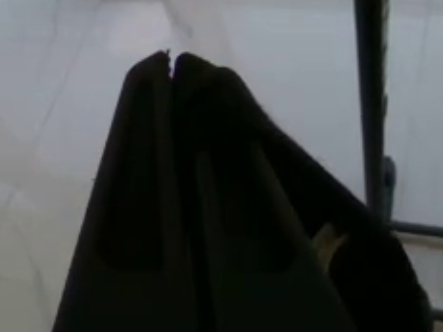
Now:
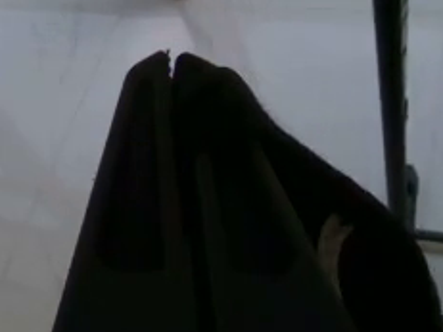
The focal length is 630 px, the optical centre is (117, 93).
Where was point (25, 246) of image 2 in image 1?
[3, 235]
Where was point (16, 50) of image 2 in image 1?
out of view
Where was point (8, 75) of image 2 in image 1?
out of view
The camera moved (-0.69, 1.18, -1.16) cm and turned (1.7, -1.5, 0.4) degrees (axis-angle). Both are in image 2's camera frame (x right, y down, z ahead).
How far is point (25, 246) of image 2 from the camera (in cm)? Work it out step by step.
Same point in image 1: (3, 235)
Lens distortion: small
Corrected for the turn = (3, 235) rotated by (-1.7, 1.5, -0.4) degrees = (20, 255)
Parallax in y = 255 − 246 = 9 px, too small to triangulate
Depth by eye ≈ 106.8 cm
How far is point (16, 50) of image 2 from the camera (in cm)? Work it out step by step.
Same point in image 1: out of view, so can't triangulate
Depth by eye ≈ 133.0 cm
